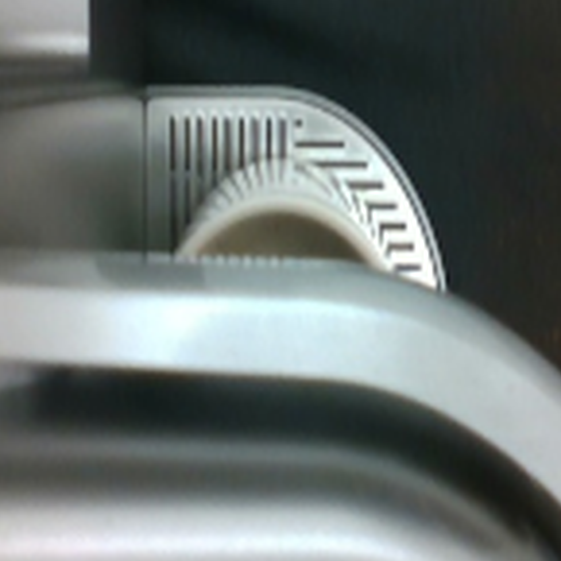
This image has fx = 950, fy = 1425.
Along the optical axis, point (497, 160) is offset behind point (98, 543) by 30.6 cm.
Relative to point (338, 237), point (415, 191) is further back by 10.7 cm.
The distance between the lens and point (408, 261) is 39.4 cm.
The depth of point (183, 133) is 39.3 cm.
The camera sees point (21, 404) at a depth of 12.9 cm.
